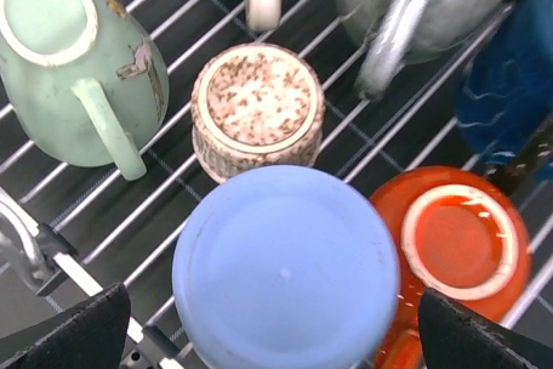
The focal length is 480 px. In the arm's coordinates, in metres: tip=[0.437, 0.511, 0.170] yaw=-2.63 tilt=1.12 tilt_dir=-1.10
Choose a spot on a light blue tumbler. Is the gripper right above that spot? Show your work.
Light blue tumbler: pixel (285, 273)
Spot straight below the gripper: (271, 300)
Offset right in the picture ≈ 0.004 m
Offset up in the picture ≈ 0.008 m
Picture right, in the arm's axes = (cos(yaw), sin(yaw)) = (cos(-2.63), sin(-2.63)) = (-0.872, -0.490)
Picture up, in the arm's axes = (-sin(yaw), cos(yaw)) = (0.490, -0.872)
Move = offset right · picture right + offset up · picture up = 0.004 · (-0.872, -0.490) + 0.008 · (0.490, -0.872) = (0.000, -0.009) m
Goal = tip + move = (0.437, 0.511) + (0.000, -0.009) = (0.437, 0.502) m
Distance to move = √(0.000² + (-0.009)²) = 0.009 m
Lined up (within 0.02 m)? 0.009 < 0.02, so yes
